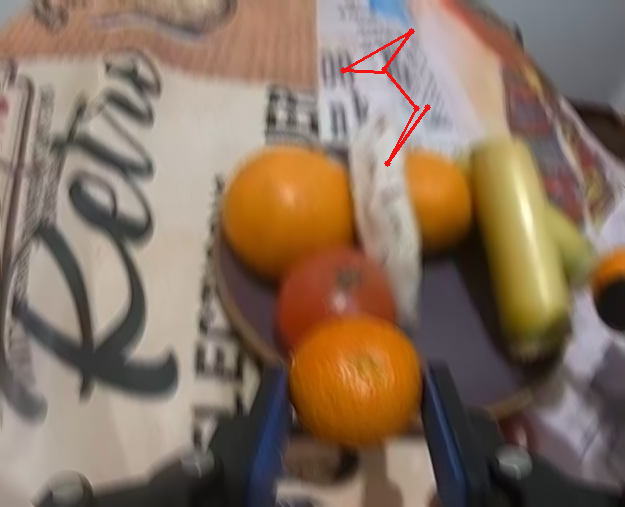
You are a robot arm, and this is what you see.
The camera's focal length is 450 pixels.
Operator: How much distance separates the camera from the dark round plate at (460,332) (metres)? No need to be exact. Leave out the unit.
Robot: 0.21
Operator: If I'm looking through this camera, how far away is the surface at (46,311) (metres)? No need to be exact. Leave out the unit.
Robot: 0.19
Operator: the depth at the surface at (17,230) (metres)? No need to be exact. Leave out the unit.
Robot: 0.22
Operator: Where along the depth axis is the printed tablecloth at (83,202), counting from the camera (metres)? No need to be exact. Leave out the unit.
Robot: 0.22
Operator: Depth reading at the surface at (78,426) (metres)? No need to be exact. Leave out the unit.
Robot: 0.16
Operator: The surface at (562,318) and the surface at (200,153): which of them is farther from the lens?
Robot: surface at (200,153)
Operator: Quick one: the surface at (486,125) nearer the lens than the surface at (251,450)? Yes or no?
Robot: no
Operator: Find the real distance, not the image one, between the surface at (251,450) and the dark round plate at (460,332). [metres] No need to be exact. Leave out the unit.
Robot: 0.16
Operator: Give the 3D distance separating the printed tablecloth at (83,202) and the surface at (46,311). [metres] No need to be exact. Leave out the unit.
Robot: 0.07
